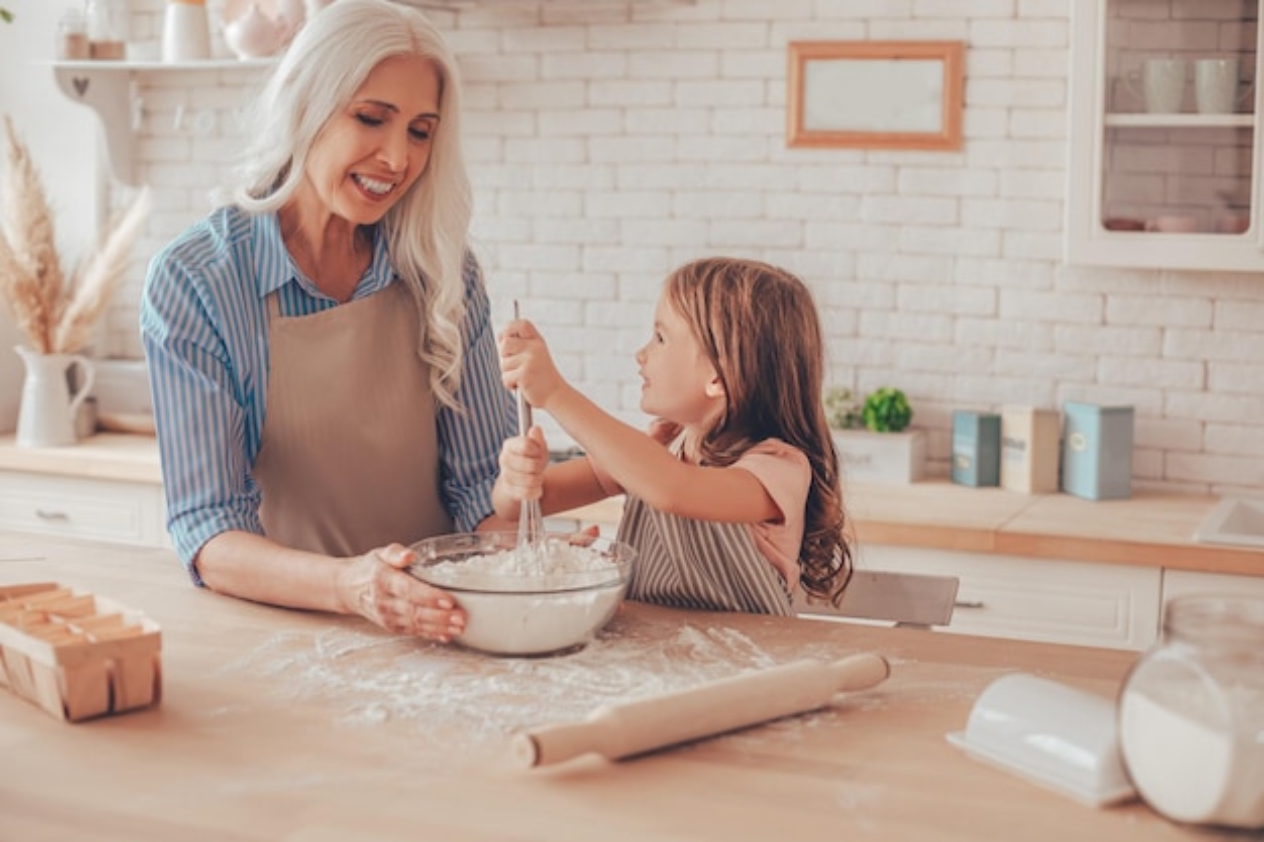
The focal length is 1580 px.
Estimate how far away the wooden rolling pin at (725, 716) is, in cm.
163.8
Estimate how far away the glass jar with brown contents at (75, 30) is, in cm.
450.4
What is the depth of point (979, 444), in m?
3.990
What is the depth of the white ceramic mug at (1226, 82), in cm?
359.6
